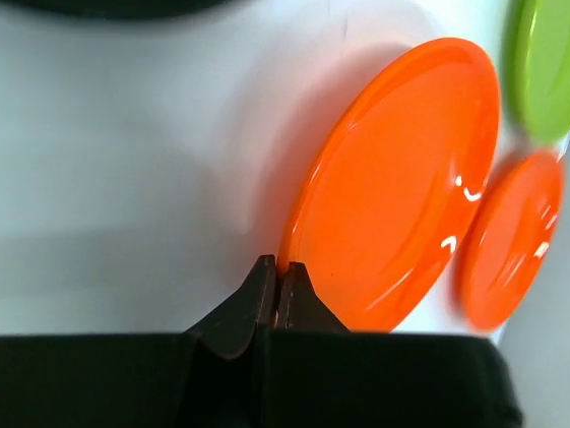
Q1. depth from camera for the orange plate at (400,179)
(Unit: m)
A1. The depth is 0.193 m.

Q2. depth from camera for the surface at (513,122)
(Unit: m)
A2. The depth is 0.269 m.

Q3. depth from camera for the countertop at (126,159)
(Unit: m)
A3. The depth is 0.121 m.

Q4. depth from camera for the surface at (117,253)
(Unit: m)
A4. The depth is 0.127 m.

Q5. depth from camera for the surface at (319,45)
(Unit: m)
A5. The depth is 0.152 m.

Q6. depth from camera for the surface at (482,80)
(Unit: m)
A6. The depth is 0.189 m.

